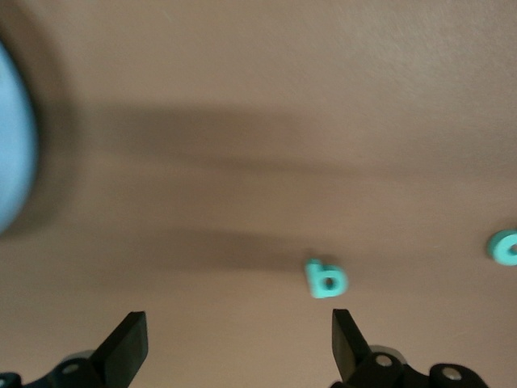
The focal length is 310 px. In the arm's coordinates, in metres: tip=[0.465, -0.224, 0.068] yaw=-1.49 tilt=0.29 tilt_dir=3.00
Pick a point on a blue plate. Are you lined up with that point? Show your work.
Blue plate: pixel (18, 129)
Where the gripper would land: (253, 244)
Error right in the image ≈ -0.153 m
Error up in the image ≈ 0.089 m
Image right, in the arm's axes = (cos(yaw), sin(yaw)) = (cos(-1.49), sin(-1.49)) = (0.081, -0.997)
Image up, in the arm's axes = (-sin(yaw), cos(yaw)) = (0.997, 0.081)
Move = error right * image right + error up * image up = -0.153 * (0.081, -0.997) + 0.089 * (0.997, 0.081) = (0.076, 0.160) m
Target = tip + move = (0.465, -0.224) + (0.076, 0.160) = (0.541, -0.064) m
Distance to move = sqrt(0.076^2 + 0.160^2) = 0.177 m
Lined up (within 0.02 m)? 0.177 >= 0.02, so no
